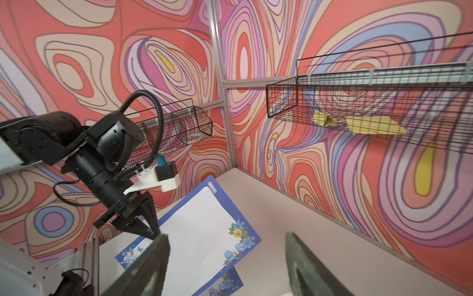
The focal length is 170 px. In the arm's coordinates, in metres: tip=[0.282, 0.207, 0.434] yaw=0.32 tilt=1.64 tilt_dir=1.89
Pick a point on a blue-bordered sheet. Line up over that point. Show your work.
Blue-bordered sheet: pixel (200, 231)
Going straight down, the gripper lands: below the image
Offset right in the image ~ -0.081 m
Offset up in the image ~ 0.183 m
Image right, in the arm's axes = (cos(yaw), sin(yaw)) = (cos(0.32), sin(0.32)) = (0.949, 0.315)
Image up, in the arm's axes = (-sin(yaw), cos(yaw)) = (-0.315, 0.949)
Move = offset right * image right + offset up * image up = -0.081 * (0.949, 0.315) + 0.183 * (-0.315, 0.949) = (-0.135, 0.148) m
Target = tip + move = (0.282, 0.207) + (-0.135, 0.148) = (0.147, 0.355) m
Distance to move = sqrt((-0.135)**2 + 0.148**2) = 0.200 m
Lined up before moving (within 0.02 m)? 0.200 >= 0.02, so no
